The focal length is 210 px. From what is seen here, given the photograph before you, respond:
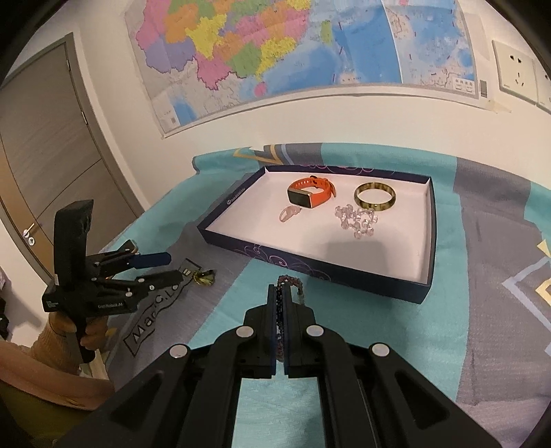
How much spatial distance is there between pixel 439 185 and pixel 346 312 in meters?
0.274

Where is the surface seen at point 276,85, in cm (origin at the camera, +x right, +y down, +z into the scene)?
(-0.1, -30.2, 33.7)

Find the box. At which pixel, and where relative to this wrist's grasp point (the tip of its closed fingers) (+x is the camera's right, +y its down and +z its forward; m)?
(310, 267), offset (0.032, -0.008, 0.076)

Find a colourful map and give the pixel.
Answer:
(276, 55)

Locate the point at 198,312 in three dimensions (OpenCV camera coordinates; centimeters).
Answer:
(-9.1, 8.5, 22.1)

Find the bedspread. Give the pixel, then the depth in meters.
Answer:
(367, 322), 0.163 meters

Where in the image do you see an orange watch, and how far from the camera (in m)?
(310, 193), 0.284 m

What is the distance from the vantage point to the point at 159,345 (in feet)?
0.637

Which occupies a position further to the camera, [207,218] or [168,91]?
[168,91]

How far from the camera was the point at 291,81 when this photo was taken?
31.7 cm

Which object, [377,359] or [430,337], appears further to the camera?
[430,337]

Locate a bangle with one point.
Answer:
(375, 197)

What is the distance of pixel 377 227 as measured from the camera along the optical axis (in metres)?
0.237

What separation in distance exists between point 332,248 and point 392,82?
11.16 inches

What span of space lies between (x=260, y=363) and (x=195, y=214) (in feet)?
1.221

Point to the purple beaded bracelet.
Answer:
(280, 304)

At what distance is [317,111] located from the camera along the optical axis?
1.117 ft

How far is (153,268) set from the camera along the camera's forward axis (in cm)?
29.6

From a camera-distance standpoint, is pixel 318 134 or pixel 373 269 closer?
pixel 373 269

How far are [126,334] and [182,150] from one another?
2.116 ft

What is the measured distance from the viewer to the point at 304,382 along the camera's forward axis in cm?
14.0

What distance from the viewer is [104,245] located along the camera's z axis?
1068mm

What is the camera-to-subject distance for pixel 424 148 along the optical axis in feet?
0.881
